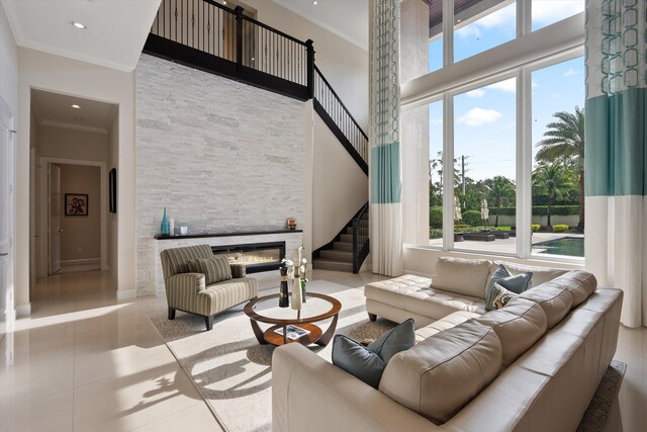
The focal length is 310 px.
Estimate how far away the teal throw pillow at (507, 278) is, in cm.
265.4
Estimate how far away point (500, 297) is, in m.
2.555
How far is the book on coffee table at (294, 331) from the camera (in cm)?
299.3
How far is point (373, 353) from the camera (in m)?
1.291
